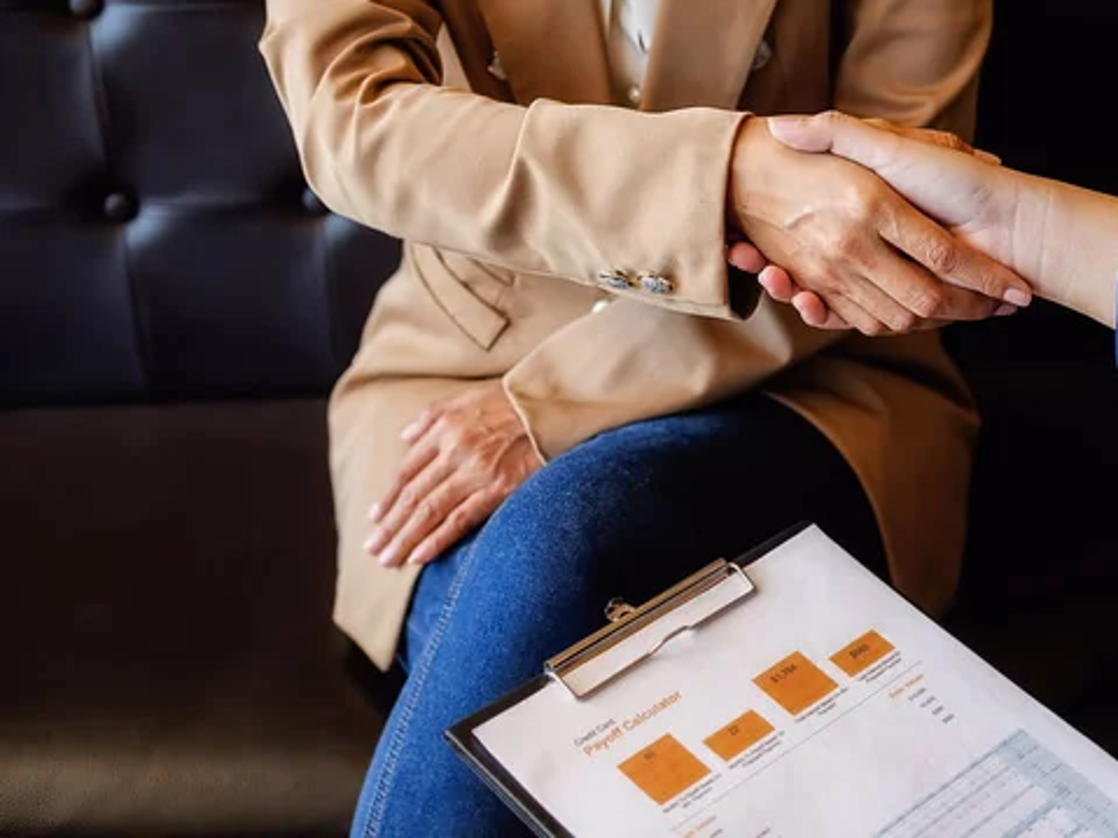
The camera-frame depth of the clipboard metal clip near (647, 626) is 44.5 in.
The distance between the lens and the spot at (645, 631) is 44.4 in.
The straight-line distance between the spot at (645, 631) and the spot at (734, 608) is 2.0 in.
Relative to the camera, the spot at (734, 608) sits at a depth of 45.1 in.
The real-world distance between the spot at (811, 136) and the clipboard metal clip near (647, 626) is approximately 11.4 in.
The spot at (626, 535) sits 49.1 in from the camera.
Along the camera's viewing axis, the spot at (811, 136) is 48.3 in out.
